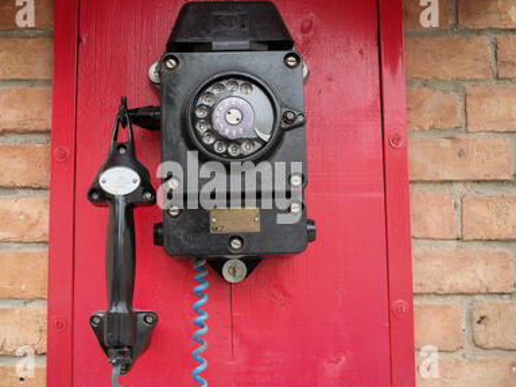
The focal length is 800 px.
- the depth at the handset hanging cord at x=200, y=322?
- 917 mm
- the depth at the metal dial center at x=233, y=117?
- 858 mm
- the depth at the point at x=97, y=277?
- 934 mm
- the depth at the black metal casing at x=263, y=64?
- 869 mm
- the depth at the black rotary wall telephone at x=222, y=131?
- 857 mm
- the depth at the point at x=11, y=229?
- 982 mm
